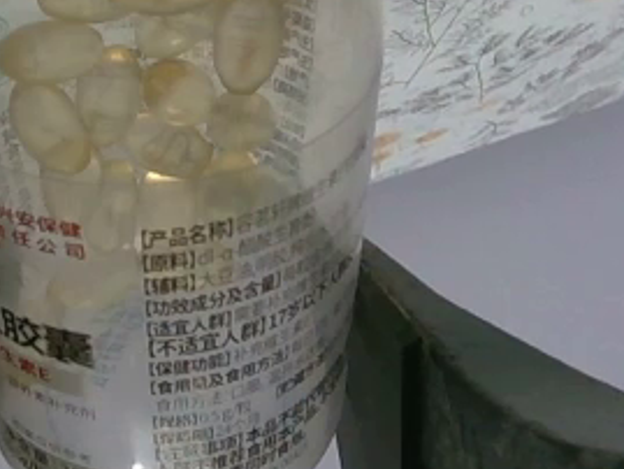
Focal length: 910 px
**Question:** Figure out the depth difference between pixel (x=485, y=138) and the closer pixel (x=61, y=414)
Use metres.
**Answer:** roughly 0.516 metres

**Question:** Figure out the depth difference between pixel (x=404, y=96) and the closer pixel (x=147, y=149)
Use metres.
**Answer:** roughly 0.337 metres

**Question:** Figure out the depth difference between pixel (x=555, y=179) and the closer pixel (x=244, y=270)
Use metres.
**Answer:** roughly 0.599 metres

